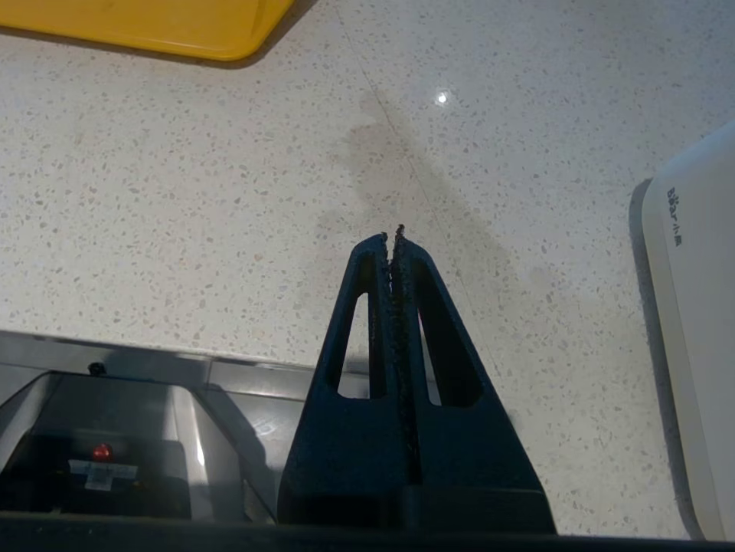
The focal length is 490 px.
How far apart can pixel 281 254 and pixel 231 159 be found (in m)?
0.071

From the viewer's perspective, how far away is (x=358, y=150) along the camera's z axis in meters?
0.326

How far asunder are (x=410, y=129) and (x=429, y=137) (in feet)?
0.045

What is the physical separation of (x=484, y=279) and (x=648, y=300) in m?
0.109

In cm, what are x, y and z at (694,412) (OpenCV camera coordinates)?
(17.8, 7.5, 27.8)

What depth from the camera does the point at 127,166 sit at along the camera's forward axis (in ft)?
0.984

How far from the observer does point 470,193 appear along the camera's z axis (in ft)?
1.079

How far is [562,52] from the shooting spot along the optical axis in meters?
0.369

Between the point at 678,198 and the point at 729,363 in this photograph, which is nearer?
the point at 729,363

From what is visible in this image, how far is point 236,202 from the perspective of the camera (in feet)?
0.998

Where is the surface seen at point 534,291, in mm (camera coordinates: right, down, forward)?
(104, 10, 317)

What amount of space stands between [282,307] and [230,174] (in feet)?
0.301

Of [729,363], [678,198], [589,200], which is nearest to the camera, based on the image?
[729,363]

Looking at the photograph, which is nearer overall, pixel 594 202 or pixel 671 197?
pixel 671 197

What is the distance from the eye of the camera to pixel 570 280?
0.322 m

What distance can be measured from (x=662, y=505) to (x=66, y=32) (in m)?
0.465

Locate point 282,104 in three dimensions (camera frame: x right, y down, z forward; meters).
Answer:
(-0.056, -0.114, 0.327)

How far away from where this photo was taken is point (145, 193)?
297 millimetres

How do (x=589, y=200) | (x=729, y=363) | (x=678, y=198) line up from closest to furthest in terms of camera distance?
(x=729, y=363), (x=678, y=198), (x=589, y=200)

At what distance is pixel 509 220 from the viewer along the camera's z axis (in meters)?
0.327

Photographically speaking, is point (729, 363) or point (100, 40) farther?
point (100, 40)

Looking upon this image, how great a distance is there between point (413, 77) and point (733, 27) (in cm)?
26.0

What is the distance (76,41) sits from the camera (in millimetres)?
318
